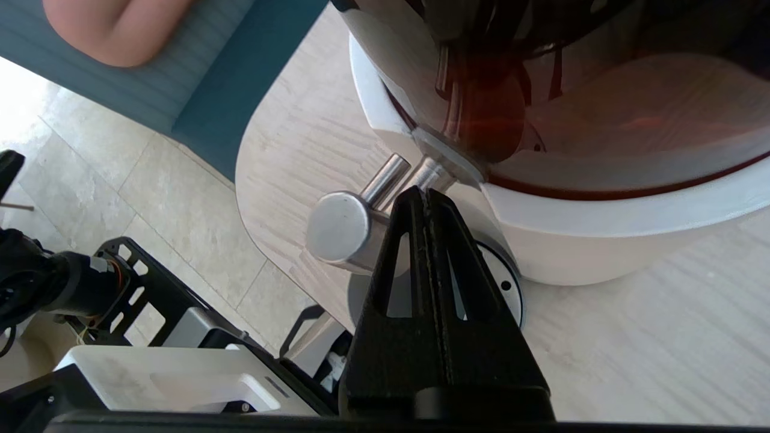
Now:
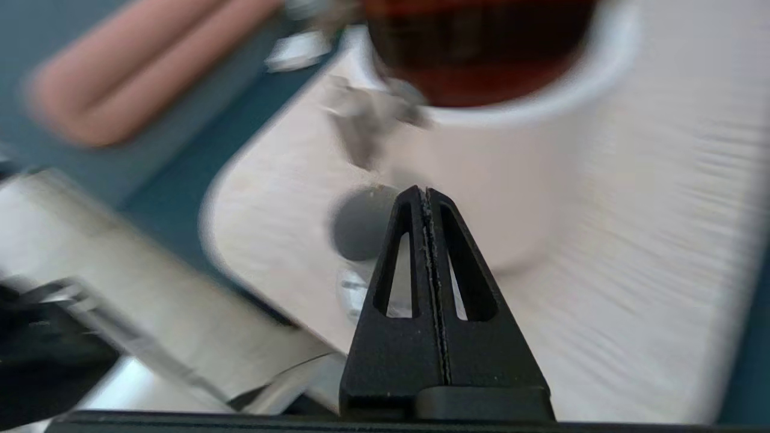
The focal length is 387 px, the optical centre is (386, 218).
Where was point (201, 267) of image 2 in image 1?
hidden
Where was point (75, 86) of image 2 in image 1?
[81, 5]
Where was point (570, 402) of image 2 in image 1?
out of view
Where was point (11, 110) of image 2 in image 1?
[30, 42]
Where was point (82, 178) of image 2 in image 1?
[123, 104]
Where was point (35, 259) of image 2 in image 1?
[118, 167]
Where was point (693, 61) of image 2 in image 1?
out of view
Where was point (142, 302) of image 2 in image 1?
[213, 209]
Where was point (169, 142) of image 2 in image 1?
[200, 51]
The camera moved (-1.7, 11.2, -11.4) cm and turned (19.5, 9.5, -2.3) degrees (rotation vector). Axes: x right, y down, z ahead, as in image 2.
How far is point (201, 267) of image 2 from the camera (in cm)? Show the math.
Same point in image 1: hidden, so can't triangulate
Depth ~ 92.4 cm
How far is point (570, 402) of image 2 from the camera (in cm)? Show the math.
Same point in image 1: out of view, so can't triangulate
Depth ~ 35.1 cm
